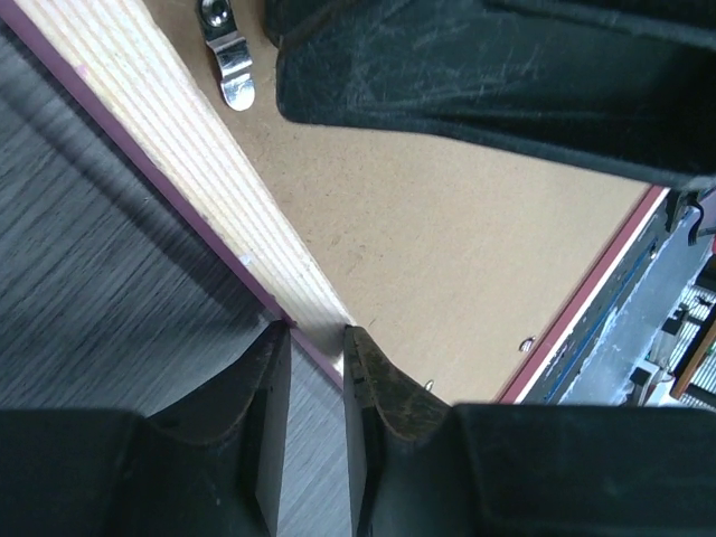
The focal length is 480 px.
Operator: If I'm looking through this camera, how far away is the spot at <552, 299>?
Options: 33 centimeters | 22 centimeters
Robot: 33 centimeters
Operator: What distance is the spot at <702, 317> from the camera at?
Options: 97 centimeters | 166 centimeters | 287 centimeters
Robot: 287 centimeters
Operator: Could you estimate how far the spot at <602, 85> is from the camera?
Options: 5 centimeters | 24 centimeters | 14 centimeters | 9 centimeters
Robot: 9 centimeters
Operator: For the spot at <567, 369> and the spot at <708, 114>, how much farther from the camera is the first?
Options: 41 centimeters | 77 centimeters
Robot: 41 centimeters
